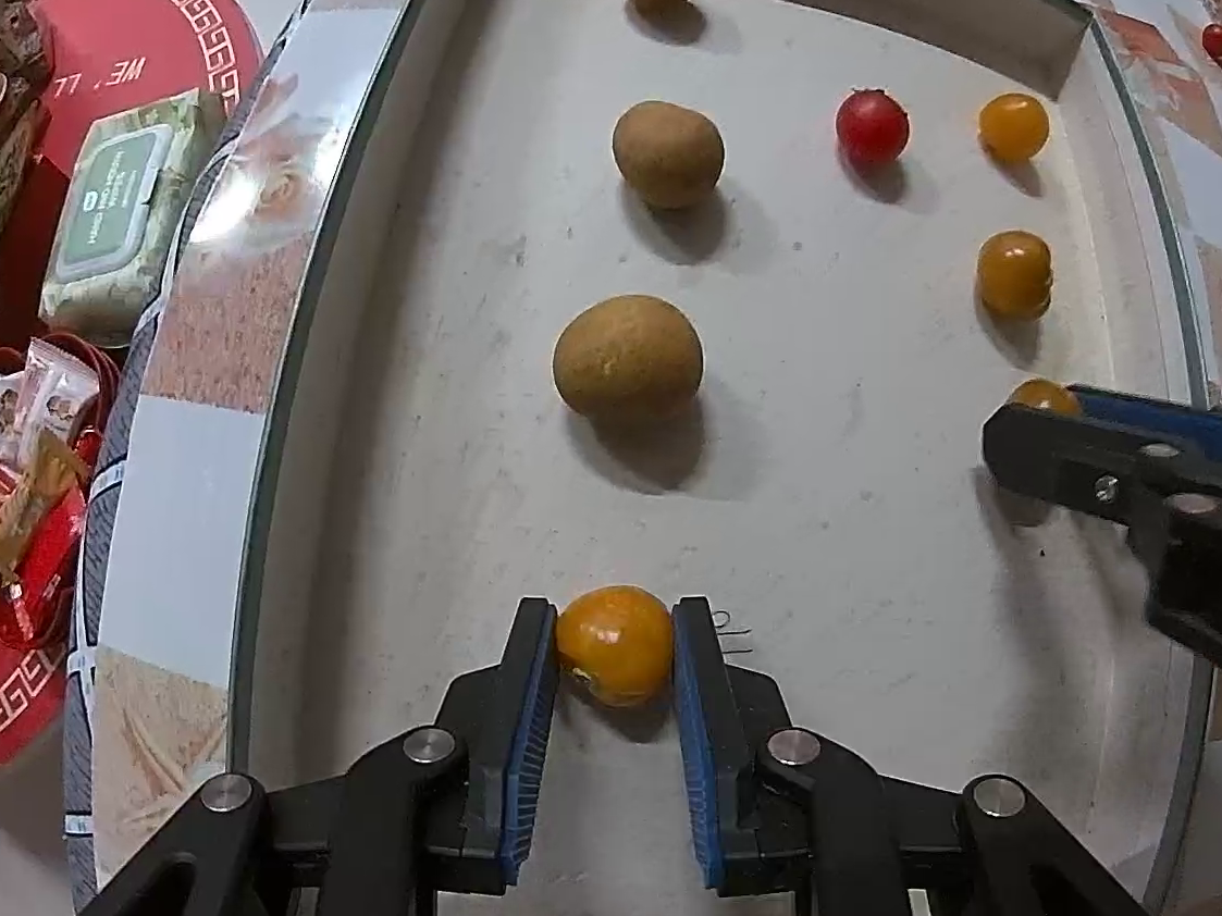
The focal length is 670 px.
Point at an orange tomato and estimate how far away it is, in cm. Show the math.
Pixel: (617, 644)
Opposite edges: (614, 585), (614, 707)
Span in pixels = 707 - 585 = 122 px
Real span ≈ 2.2 cm
Depth = focal length * real span / span in pixels = 670 * 2.2 / 122 = 12.1 cm
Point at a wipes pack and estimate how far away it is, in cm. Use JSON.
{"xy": [122, 214], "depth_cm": 27.8}
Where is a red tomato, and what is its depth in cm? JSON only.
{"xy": [873, 127], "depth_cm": 14.7}
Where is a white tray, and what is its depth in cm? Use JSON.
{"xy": [416, 160], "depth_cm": 14.8}
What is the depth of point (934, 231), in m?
0.160
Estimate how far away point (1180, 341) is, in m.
0.133
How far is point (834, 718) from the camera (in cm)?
13.1
